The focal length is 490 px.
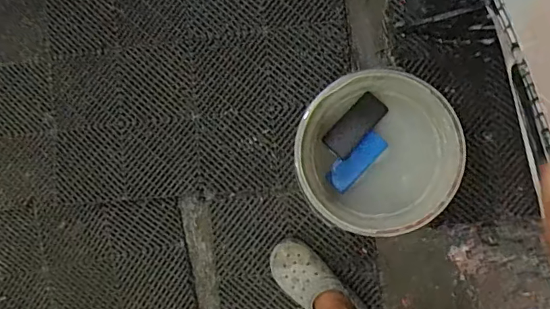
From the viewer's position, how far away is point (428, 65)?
1161 mm

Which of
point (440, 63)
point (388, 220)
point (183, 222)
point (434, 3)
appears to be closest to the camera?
point (434, 3)

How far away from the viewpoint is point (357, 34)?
1.21 meters

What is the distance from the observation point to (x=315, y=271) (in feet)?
3.76

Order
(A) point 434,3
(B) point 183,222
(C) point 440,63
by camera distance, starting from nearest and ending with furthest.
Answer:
(A) point 434,3
(C) point 440,63
(B) point 183,222

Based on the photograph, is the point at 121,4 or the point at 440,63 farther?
the point at 121,4

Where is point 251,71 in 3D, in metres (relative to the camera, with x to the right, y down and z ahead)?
(-0.061, -0.213, 1.243)

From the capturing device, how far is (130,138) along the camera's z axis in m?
1.28

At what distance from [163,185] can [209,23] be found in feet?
1.44

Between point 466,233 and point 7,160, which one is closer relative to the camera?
point 466,233

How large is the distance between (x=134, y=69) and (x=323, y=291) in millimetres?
752

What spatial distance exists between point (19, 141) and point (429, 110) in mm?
1090

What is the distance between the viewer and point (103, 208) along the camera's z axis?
1.29 m

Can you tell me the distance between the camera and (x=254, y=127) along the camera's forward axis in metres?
1.25

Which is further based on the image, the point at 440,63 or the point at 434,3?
the point at 440,63

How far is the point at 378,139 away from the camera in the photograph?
1.04 metres

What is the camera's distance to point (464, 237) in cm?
116.5

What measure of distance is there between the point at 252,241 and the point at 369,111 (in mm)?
456

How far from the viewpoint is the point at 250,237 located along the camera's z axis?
49.00 inches

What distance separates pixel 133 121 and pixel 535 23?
1.03 meters

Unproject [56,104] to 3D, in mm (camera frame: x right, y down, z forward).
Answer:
(-601, -138, 1336)

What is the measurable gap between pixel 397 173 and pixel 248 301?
20.42 inches

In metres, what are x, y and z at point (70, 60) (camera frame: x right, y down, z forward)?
(-0.557, -0.257, 1.325)
